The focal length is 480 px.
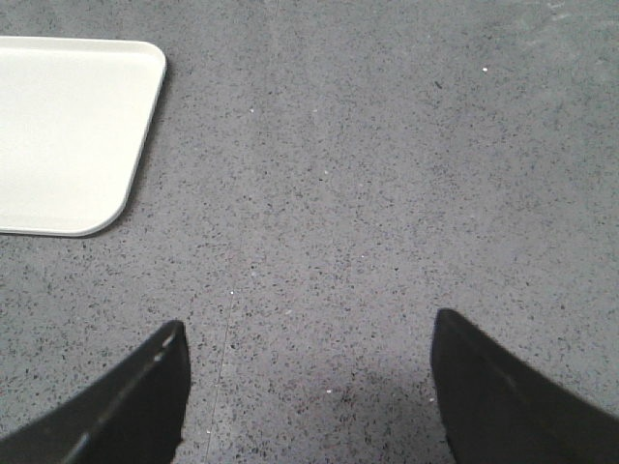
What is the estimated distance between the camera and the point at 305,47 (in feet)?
1.61

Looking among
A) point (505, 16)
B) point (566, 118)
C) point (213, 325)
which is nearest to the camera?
point (213, 325)

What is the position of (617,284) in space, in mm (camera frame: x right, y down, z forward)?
(227, 47, 350)

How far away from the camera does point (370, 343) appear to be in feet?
1.07

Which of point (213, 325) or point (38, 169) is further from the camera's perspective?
point (38, 169)

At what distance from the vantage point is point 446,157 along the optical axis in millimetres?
414

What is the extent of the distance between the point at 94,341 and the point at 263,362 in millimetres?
116

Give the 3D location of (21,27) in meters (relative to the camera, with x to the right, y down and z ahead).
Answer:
(-0.300, -0.204, 0.505)

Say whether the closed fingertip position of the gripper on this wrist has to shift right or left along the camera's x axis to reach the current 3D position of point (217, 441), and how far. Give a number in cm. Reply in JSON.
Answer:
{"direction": "left", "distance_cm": 5.8}

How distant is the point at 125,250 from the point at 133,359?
291mm

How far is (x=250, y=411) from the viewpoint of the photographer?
0.30 m

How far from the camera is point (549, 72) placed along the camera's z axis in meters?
0.47

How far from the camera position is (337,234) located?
1.220 ft

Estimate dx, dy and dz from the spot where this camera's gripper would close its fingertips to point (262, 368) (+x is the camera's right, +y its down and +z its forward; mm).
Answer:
(-32, 66, 200)

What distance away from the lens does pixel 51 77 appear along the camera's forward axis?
1.516 feet

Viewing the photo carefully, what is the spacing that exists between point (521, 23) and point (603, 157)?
0.18m

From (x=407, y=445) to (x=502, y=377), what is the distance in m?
0.24

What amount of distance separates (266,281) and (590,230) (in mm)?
255

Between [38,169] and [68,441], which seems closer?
[68,441]

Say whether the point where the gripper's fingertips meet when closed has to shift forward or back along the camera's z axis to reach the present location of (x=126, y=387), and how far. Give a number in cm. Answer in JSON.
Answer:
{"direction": "back", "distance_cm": 3.3}

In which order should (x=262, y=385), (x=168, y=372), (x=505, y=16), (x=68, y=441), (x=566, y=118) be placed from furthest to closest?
(x=505, y=16), (x=566, y=118), (x=262, y=385), (x=168, y=372), (x=68, y=441)

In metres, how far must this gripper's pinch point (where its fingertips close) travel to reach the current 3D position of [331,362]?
0.21

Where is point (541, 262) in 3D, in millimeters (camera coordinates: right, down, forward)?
(176, 31, 360)

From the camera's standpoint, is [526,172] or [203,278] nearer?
[203,278]

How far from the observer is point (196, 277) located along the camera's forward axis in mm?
352

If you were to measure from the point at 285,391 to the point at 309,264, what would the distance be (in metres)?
0.09

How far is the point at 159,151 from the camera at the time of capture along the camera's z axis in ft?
1.36
